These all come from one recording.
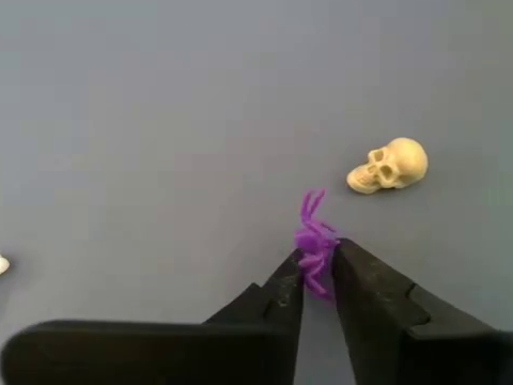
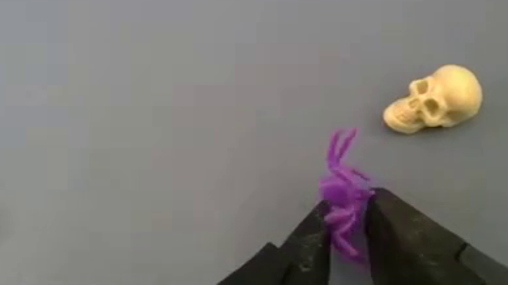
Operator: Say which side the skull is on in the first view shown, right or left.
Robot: right
